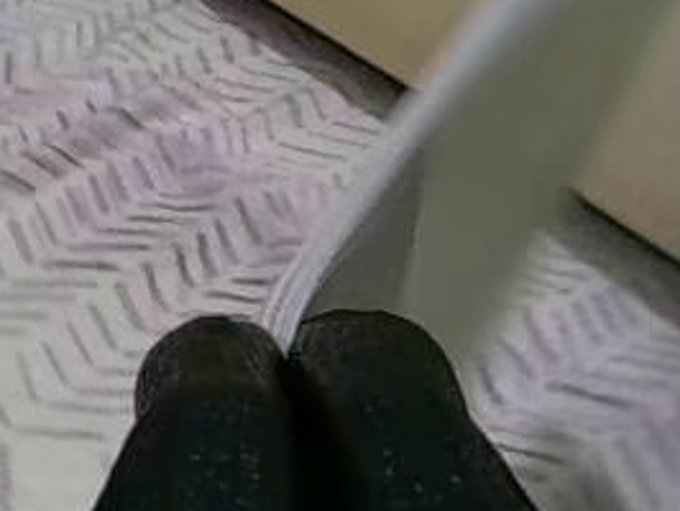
Q: i need the depth for the point at (331, 328)
No need to be exact. Say it as you would aloud.
A: four inches
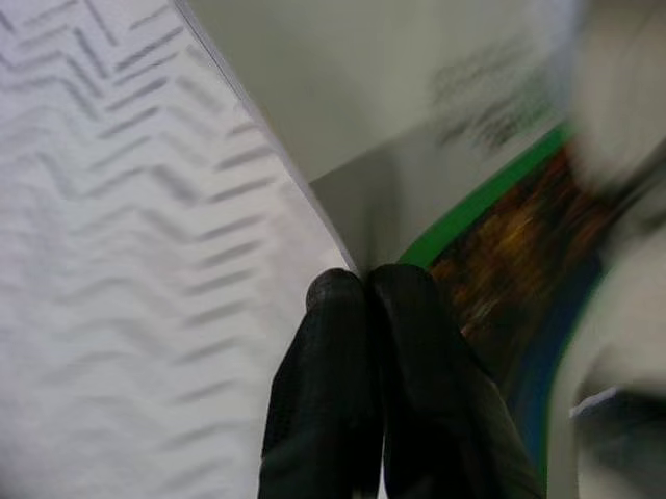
Q: i need the depth for the point at (274, 412)
No need to be exact. Say it as you would aloud.
A: three inches
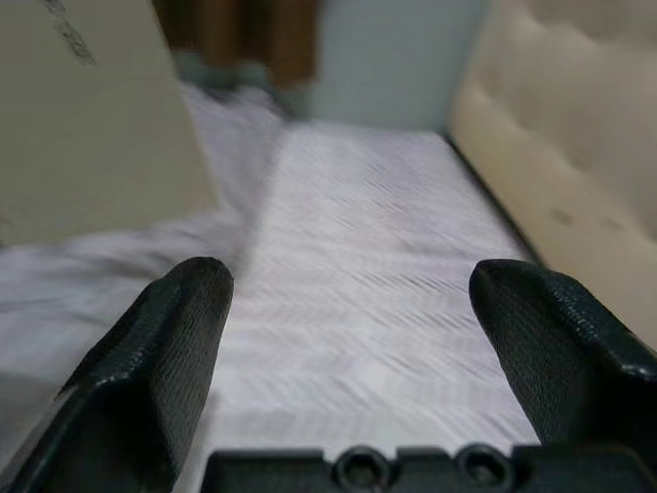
Q: i need the depth for the point at (498, 33)
No need to be exact. Say it as you would aloud.
A: thirty-one inches
